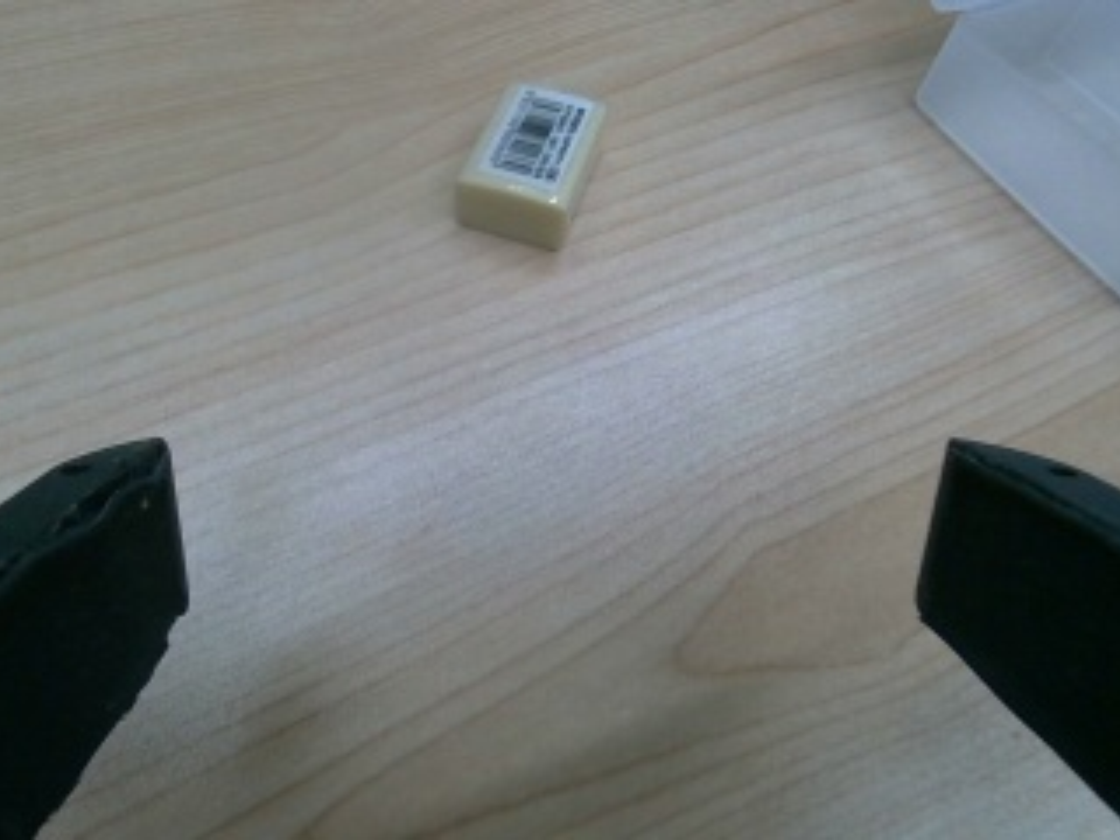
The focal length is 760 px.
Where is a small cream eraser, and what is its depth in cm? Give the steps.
Location: (523, 176)
Opposite edges: (477, 145), (587, 182)
Size in the image = √((587 − 477)² + (182 − 145)²) = 116 px
Real size ≈ 2.3 cm
Distance = focal length × real size ÷ size in the image = 760 × 2.3 ÷ 116 = 15.1 cm
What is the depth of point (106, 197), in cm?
15.9
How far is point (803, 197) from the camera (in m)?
0.165
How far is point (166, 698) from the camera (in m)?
0.112
